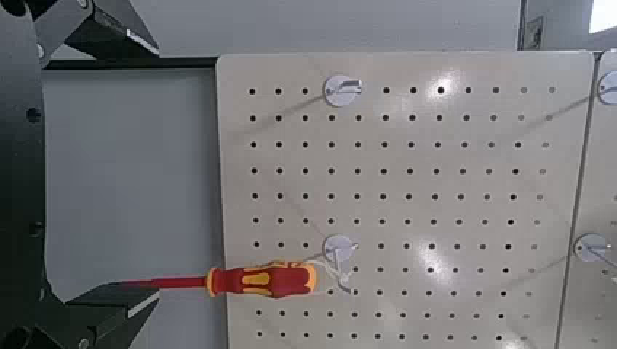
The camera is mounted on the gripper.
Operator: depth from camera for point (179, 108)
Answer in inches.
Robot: Its depth is about 15 in.
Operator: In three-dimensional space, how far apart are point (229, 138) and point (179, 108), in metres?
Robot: It comes to 0.08 m.
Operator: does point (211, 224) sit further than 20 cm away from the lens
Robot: yep
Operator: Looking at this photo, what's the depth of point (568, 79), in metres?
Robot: Somewhere near 0.33 m.
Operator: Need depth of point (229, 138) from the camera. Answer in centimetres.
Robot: It's 35 cm away.
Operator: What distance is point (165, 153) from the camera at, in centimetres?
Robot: I'd say 39 cm.
